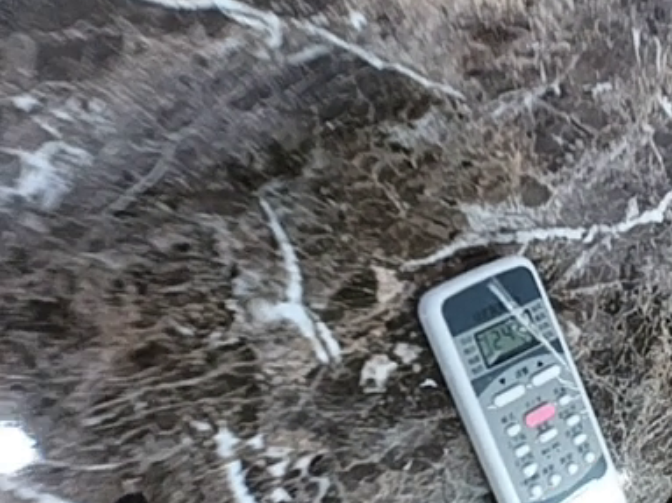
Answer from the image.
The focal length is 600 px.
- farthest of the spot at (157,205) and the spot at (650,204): spot at (650,204)
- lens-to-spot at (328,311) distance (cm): 24.1
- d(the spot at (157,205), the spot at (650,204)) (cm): 24.1
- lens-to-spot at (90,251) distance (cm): 22.7
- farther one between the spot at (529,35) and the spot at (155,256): spot at (529,35)
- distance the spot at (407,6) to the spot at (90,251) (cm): 18.6
